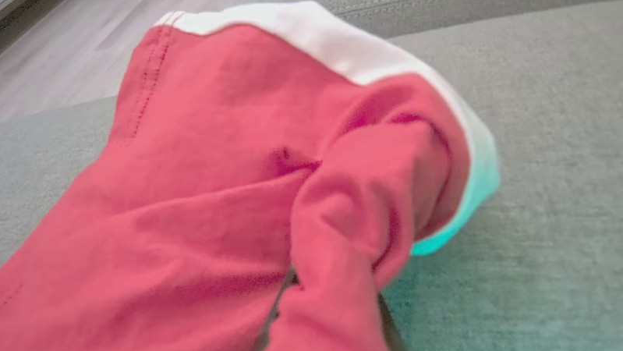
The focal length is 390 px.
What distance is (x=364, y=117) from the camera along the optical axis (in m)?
0.10

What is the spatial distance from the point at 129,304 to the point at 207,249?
23 mm

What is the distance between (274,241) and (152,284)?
0.104ft

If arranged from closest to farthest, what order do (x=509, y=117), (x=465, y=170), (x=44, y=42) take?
(x=465, y=170)
(x=509, y=117)
(x=44, y=42)

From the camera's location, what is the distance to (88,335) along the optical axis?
0.302 ft

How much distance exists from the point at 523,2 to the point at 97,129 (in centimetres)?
35.4

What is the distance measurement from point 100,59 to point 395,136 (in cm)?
166.1

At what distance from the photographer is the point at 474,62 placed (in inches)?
7.53

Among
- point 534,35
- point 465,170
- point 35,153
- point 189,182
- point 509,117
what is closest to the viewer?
point 465,170

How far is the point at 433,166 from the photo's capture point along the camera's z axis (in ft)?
0.28

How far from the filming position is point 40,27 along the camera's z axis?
2090 mm

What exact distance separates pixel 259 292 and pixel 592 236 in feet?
0.30

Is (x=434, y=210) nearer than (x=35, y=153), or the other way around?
(x=434, y=210)

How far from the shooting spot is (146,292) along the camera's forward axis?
9.0cm

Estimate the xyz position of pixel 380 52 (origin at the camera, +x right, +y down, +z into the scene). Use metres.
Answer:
(0.020, -0.035, 0.116)

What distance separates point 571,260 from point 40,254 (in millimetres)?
154

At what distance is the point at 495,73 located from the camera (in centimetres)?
17.8

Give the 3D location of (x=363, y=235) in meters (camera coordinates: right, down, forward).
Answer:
(0.011, 0.012, 0.076)

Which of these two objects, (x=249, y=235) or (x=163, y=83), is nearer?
(x=249, y=235)

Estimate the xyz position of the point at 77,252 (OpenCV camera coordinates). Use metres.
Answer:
(-0.066, 0.022, 0.108)

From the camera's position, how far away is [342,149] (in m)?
0.09

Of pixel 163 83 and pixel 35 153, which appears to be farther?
pixel 35 153

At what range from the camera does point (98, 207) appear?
0.402ft
